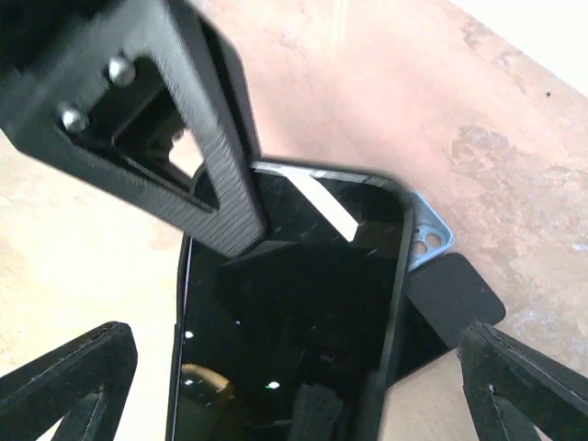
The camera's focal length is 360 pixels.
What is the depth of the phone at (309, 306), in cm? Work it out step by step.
Real span ≈ 7.4 cm
Endpoints: (178, 297), (405, 314)
Span in the image = √((405 − 178)² + (314 − 297)²) = 228 px
Distance from the camera = focal length × real span ÷ span in the image = 360 × 7.4 ÷ 228 = 11.7 cm
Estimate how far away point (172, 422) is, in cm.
12.7
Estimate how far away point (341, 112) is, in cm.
44.0
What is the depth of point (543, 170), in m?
0.396
